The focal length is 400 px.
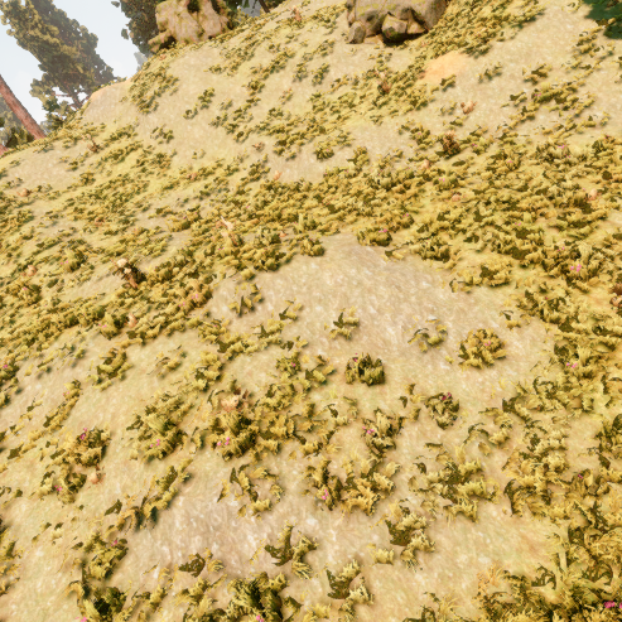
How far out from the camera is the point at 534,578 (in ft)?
15.6

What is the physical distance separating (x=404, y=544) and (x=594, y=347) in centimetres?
448

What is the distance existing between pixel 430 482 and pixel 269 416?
256 cm

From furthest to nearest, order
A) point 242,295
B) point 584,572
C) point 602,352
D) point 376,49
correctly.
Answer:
point 376,49 > point 242,295 > point 602,352 > point 584,572

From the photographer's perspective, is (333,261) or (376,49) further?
(376,49)

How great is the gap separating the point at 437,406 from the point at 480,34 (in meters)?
13.4

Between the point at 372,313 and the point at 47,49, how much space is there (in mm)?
90955

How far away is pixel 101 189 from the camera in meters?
15.9

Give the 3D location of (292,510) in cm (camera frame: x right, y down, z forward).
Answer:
(-26, 273, 548)

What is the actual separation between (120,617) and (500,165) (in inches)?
476

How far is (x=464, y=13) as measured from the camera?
14726 mm

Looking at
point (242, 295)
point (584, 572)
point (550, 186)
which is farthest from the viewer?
point (550, 186)

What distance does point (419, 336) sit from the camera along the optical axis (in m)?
7.19

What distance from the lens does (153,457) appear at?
20.4 feet

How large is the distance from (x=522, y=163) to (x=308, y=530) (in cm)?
1020

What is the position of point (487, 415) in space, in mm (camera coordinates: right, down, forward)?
(2718, 1616, 6195)

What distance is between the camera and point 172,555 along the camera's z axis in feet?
17.7

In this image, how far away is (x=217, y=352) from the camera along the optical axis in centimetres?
761

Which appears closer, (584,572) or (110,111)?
(584,572)

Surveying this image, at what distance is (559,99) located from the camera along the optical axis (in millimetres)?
11488

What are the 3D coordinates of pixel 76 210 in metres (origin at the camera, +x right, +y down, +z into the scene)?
(-8.66, -3.71, 14.93)

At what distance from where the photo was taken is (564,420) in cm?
589

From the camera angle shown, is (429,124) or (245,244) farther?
(429,124)
